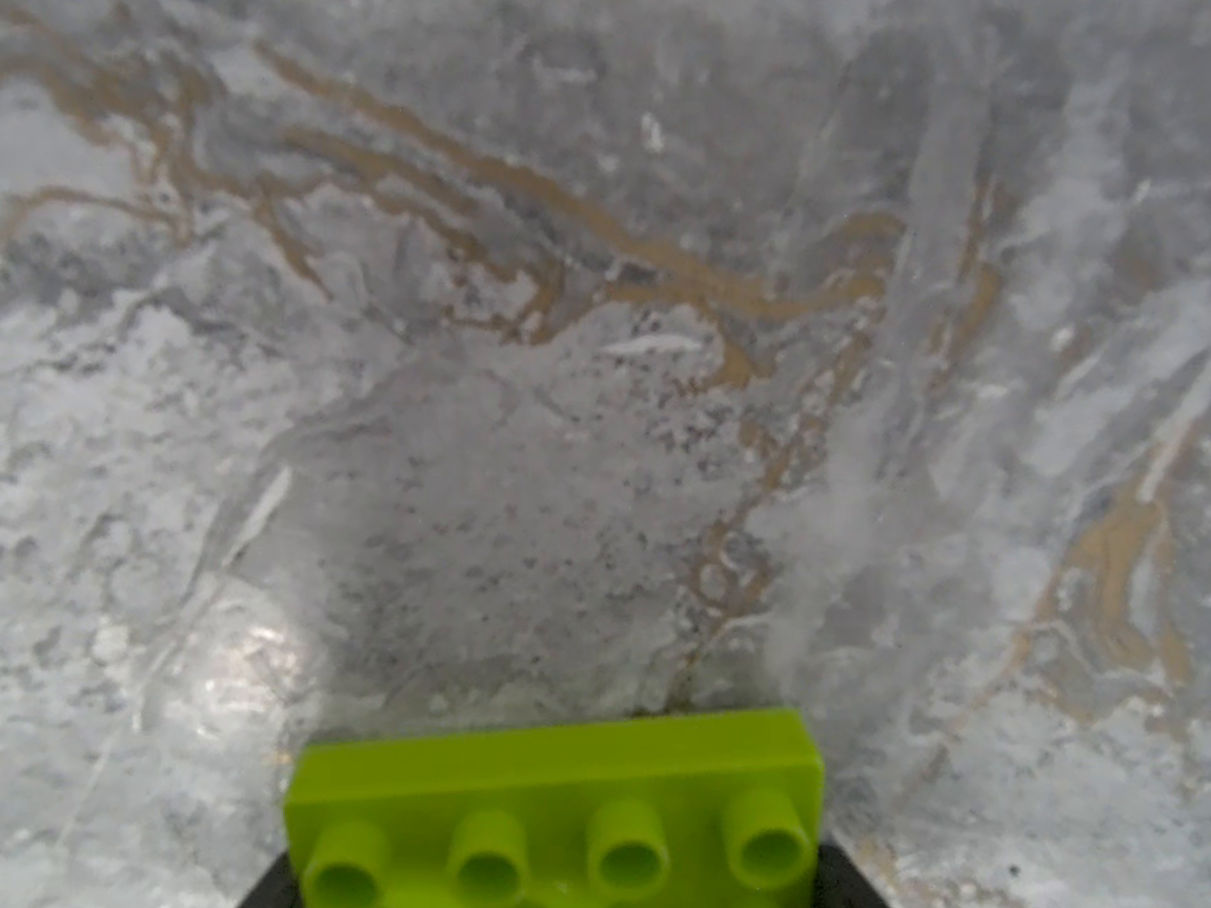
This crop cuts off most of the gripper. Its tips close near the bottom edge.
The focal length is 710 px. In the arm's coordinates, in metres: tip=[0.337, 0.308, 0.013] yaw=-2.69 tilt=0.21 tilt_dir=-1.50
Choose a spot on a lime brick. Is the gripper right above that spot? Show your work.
Lime brick: at (554, 852)
Going straight down, the gripper lands at: (572, 891)
Gap right in the image ≈ -0.003 m
Gap up in the image ≈ 0.012 m
Image right, in the arm's axes = (cos(yaw), sin(yaw)) = (cos(-2.69), sin(-2.69)) = (-0.900, -0.436)
Image up, in the arm's axes = (-sin(yaw), cos(yaw)) = (0.436, -0.900)
Move = gap right * image right + gap up * image up = -0.003 * (-0.900, -0.436) + 0.012 * (0.436, -0.900) = (0.008, -0.009) m
New position = tip + move = (0.337, 0.308) + (0.008, -0.009) = (0.345, 0.299) m
Distance to move = sqrt(0.008^2 + (-0.009)^2) = 0.012 m
Lined up (within 0.02 m)? 0.012 < 0.02, so yes
